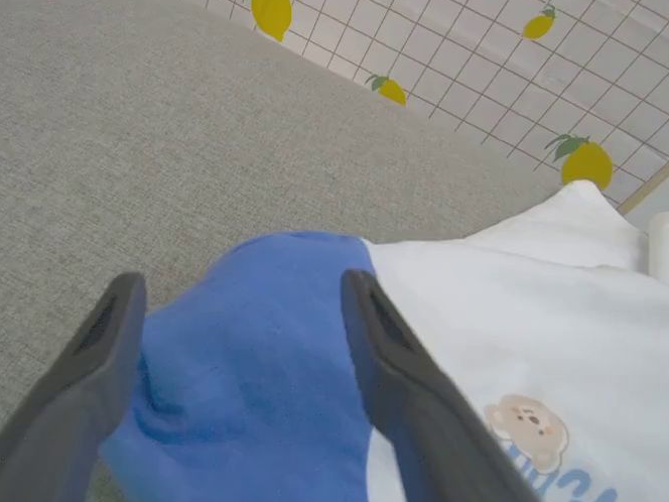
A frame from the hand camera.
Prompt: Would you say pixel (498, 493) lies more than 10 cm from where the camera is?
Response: no

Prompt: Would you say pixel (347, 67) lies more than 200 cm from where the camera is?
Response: no

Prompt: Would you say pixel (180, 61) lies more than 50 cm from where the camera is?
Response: no

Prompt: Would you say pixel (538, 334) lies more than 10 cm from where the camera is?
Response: yes

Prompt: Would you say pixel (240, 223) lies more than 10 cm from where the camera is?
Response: yes

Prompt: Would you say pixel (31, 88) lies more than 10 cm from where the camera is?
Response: yes

